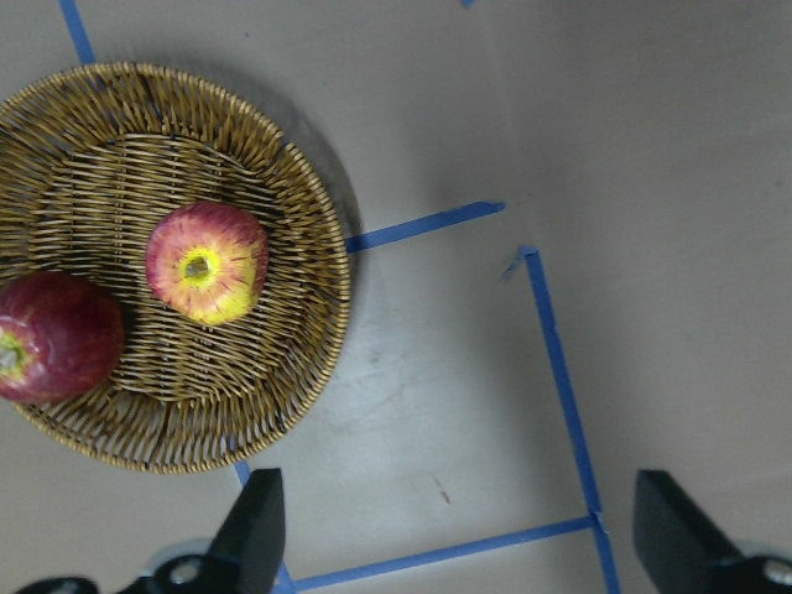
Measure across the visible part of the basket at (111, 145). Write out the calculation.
True span ≈ 24.3 cm
Edges: (175, 71), (175, 472)
Span in the image = 472 - 71 = 401 px
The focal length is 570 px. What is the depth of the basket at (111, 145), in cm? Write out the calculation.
Distance = focal length * true span / span in the image = 570 * 24.3 / 401 = 34.5 cm
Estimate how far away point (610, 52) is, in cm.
34.0
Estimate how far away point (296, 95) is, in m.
0.35
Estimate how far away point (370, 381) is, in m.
0.39
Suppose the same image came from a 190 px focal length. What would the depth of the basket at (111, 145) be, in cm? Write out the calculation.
Distance = focal length * true span / span in the image = 190 * 24.3 / 401 = 11.5 cm
